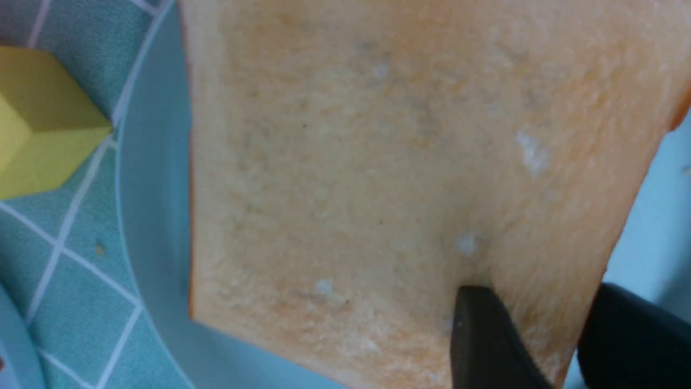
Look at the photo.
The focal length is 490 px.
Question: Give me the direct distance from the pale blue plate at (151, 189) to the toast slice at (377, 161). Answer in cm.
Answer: 9.2

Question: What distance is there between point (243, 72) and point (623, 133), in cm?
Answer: 7.8

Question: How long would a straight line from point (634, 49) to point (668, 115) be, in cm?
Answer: 1.4

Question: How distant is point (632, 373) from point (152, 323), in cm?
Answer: 13.9

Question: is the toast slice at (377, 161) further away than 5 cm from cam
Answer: Yes

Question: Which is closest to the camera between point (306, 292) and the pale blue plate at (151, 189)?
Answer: point (306, 292)

